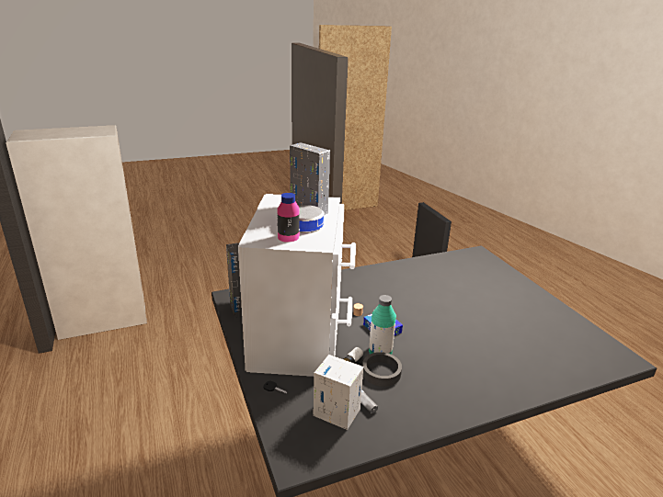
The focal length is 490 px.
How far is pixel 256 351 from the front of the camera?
3.746 feet

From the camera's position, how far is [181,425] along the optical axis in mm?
2091

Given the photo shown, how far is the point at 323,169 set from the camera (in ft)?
3.682

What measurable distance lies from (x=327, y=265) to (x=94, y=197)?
1720mm

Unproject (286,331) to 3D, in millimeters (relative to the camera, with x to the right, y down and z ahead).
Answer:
(-101, 186, 1110)

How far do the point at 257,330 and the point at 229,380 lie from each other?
1.337 metres

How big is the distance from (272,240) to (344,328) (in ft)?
1.306

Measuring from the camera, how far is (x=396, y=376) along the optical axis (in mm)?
1143

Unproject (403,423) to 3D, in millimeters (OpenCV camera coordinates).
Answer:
(151, 369, 1047)

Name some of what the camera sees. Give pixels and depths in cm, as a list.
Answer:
- bottle (288, 219): 102.4 cm
- box (310, 175): 113.5 cm
- can (310, 219): 107.8 cm

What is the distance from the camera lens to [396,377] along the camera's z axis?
1.144 m

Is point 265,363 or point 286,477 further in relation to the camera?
point 265,363

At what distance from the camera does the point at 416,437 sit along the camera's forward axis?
1.013 metres

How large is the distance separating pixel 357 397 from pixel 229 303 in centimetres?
54.3

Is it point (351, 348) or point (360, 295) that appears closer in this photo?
point (351, 348)

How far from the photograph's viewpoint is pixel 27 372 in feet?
7.702

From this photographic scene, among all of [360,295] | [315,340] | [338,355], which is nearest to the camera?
[315,340]

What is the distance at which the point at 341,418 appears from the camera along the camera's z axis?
3.343 ft
